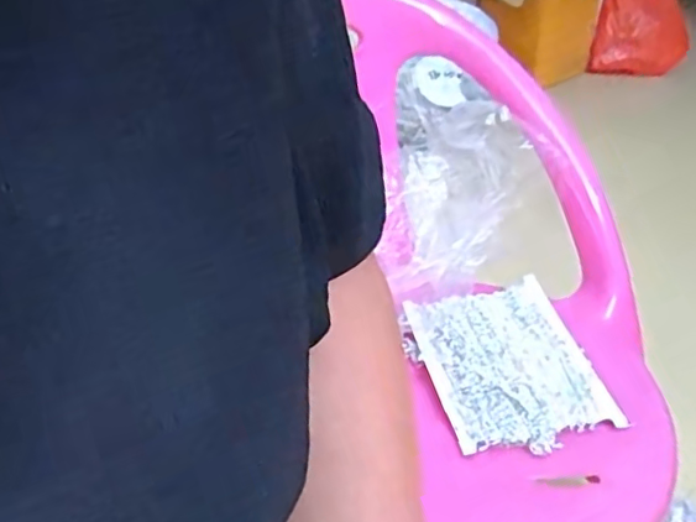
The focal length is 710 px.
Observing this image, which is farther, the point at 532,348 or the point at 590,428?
the point at 532,348

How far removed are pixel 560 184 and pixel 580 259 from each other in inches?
3.22

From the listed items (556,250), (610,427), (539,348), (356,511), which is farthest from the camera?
(556,250)

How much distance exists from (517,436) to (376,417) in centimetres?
36.6

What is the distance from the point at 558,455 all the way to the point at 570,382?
0.252ft

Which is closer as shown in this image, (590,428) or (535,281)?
(590,428)

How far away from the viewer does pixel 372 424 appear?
0.868 feet

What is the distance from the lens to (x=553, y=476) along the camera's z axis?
0.58 m

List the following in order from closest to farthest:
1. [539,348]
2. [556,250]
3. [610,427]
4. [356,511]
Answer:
[356,511]
[610,427]
[539,348]
[556,250]

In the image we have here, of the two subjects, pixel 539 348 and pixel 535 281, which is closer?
pixel 539 348

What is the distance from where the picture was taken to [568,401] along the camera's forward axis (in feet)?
2.04

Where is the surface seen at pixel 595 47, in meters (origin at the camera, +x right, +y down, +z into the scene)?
(0.698, -0.602, 1.984)

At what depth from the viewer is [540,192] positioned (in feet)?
2.41

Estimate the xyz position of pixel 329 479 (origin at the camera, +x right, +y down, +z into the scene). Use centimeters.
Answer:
(-0.6, 7.5, 24.5)

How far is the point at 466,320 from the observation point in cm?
70.8

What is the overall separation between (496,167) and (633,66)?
175.8 centimetres

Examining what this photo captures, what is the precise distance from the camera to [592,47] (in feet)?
6.52

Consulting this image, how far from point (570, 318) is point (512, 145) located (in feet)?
0.65

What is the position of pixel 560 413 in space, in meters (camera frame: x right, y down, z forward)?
(0.185, 0.133, 0.613)

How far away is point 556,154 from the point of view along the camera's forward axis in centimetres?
72.1

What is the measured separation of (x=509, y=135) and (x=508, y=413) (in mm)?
278

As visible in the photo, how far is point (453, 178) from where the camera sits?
770 millimetres

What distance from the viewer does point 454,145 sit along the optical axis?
2.537ft
